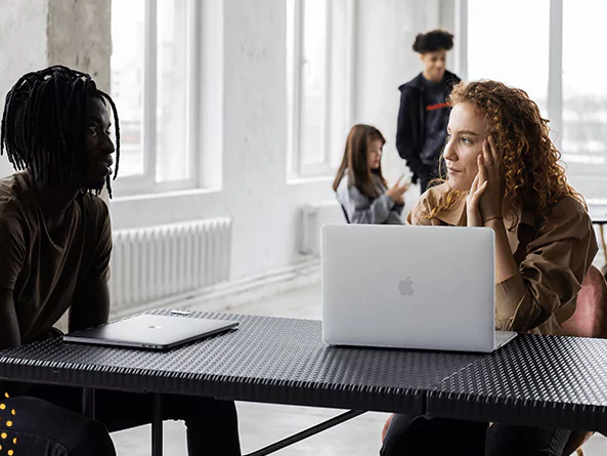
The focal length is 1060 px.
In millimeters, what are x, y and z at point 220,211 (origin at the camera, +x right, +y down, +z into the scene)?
(-495, -98, 6346)

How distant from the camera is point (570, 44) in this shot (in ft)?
28.9

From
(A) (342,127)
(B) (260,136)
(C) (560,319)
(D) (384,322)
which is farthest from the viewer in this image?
(A) (342,127)

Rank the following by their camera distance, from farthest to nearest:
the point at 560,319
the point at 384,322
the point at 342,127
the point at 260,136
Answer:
1. the point at 342,127
2. the point at 260,136
3. the point at 560,319
4. the point at 384,322

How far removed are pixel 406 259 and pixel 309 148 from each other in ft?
20.0

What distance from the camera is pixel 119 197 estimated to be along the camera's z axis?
5512 millimetres

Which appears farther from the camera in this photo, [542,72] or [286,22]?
[542,72]

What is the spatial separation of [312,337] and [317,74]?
241 inches

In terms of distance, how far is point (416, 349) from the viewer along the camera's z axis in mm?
1958

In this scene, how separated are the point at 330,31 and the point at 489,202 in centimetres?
595

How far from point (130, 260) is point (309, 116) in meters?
2.90

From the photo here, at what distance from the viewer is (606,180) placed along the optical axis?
862 centimetres

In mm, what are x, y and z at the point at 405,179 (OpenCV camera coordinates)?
(874, -411, 8994)

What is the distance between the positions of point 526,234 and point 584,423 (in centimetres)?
95

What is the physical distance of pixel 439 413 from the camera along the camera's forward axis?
1.65m

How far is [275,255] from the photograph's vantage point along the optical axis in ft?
23.2

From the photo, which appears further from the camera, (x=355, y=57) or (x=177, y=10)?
(x=355, y=57)

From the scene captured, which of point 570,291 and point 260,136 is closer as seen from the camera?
point 570,291

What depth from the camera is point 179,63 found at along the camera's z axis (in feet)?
20.4

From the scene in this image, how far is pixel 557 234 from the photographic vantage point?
2338 mm

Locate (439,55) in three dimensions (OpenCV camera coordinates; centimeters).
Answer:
(85, -107, 655)

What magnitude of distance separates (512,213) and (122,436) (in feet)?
6.02

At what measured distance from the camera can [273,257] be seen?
705cm
